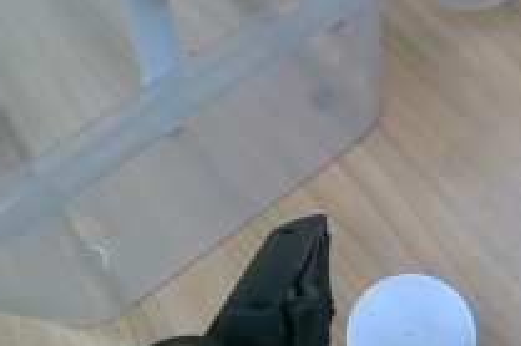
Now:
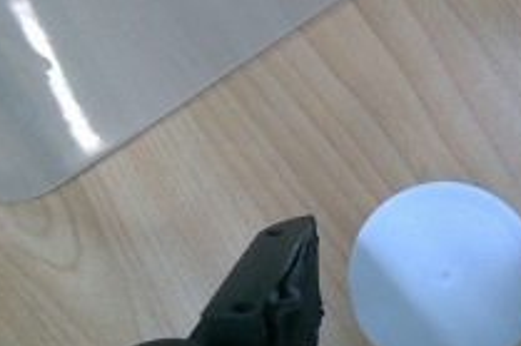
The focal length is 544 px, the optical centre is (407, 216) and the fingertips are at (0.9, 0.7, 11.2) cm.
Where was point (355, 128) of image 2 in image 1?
[344, 250]
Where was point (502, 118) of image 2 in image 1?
[451, 233]
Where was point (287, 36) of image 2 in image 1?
[292, 189]
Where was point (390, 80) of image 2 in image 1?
[367, 214]
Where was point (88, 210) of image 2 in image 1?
[147, 327]
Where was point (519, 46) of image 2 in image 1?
[458, 182]
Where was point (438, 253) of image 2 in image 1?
[405, 319]
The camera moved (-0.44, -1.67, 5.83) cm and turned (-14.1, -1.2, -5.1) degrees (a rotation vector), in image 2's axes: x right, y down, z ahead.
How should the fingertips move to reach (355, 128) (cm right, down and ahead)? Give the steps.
In image 1: (344, 250)
Lens distortion: small
Without the rotation = (344, 250) rotated by (14.1, 1.2, 5.1) degrees = (358, 110)
Shift in y = 110 - 128 = -18 px
Pixels from centre = 110 - 216 = -106 px
Depth = (focal length · move down - pixels from centre · move ahead) / shift = (544 · (-1.67) - (-106) · 5.83) / (-18) = (-908.48 - (-617.98)) / (-18) = -290.5 / (-18) = 16.1 cm
Right of the camera = (x - centre x) · depth / focal length = (355 - 407) · 16.1 / 544 = -1.5 cm
Down from the camera = (y - centre y) · depth / focal length = (128 - 216) · 16.1 / 544 = -2.6 cm
From the fingertips = (right, down, depth) - fingertips = (-1.5, -2.6, 16.1) - (0.9, 0.7, 11.2) = (-2.4, -3.3, 4.9) cm
Would the fingertips close on that exact spot? no
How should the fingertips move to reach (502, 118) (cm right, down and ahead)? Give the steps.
In image 1: (451, 233)
Lens distortion: small
Without the rotation = (451, 233) rotated by (14.1, 1.2, 5.1) degrees = (468, 102)
Shift in x = 468 - 502 = -34 px
Pixels from centre = 468 - 407 = 61 px
Depth = (focal length · move right - pixels from centre · move ahead) / shift = (544 · (-0.44) - 61 · 5.83) / (-34) = (-239.36 - 355.63) / (-34) = -594.99 / (-34) = 17.5 cm
Right of the camera = (x - centre x) · depth / focal length = (502 - 407) · 17.5 / 544 = 3.1 cm
Down from the camera = (y - centre y) · depth / focal length = (118 - 216) · 17.5 / 544 = -3.2 cm
From the fingertips = (right, down, depth) - fingertips = (3.1, -3.2, 17.5) - (0.9, 0.7, 11.2) = (2.2, -3.9, 6.3) cm
Would the fingertips close on that exact spot? no
